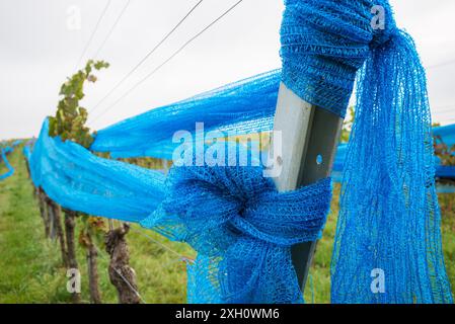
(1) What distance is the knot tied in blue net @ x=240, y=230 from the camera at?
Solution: Depth: 0.591 m.
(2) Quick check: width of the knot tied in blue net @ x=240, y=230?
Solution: About 0.152 m.
